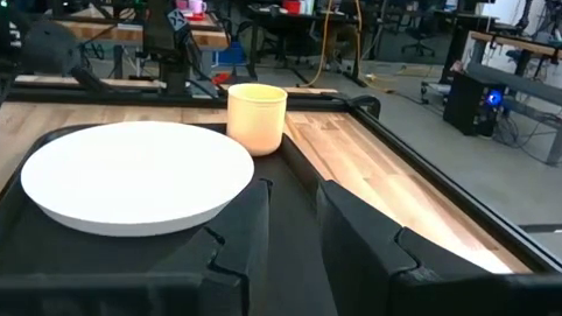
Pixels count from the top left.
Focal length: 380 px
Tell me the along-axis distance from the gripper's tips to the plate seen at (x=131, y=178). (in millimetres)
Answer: About 310 mm
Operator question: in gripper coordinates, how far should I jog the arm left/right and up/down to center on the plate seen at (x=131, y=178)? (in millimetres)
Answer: 170 mm left; 148 mm down
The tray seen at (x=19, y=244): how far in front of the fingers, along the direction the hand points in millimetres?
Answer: About 187 mm
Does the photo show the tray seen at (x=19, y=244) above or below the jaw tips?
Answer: Below
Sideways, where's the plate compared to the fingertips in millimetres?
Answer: 170 mm left
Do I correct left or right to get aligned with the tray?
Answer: Left
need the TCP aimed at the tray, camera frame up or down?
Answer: Down
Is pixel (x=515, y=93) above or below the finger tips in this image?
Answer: Above
